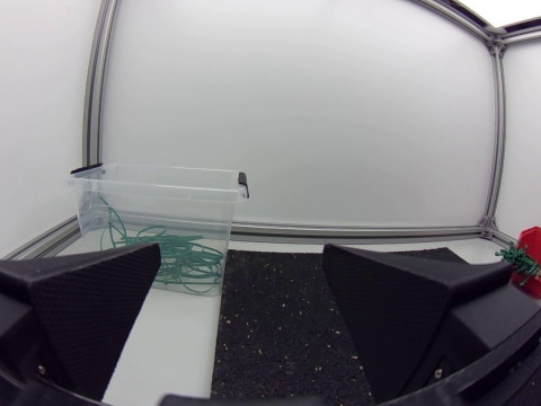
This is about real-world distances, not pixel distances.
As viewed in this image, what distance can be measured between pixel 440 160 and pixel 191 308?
789 mm

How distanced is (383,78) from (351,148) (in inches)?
8.84

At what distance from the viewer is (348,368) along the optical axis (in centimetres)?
24.1

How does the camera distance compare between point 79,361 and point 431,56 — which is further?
point 431,56

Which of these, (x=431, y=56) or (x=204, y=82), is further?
(x=431, y=56)

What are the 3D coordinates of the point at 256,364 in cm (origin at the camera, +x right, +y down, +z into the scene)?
(-1.0, 17.9, 24.2)

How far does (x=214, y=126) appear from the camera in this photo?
583mm

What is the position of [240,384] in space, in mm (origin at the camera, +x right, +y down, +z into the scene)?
(-24, 185, 212)

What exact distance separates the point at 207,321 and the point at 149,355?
0.098m

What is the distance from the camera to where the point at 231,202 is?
31.6cm

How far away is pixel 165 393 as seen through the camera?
0.188m

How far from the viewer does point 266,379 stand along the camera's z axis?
0.221m

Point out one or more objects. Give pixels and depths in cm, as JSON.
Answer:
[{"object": "bin", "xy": [161, 193], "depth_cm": 30.3}]

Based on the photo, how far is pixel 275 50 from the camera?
548 mm

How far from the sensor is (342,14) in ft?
1.750

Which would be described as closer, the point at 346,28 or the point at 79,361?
the point at 79,361

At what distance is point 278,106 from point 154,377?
58.5 centimetres

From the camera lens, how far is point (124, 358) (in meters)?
0.216
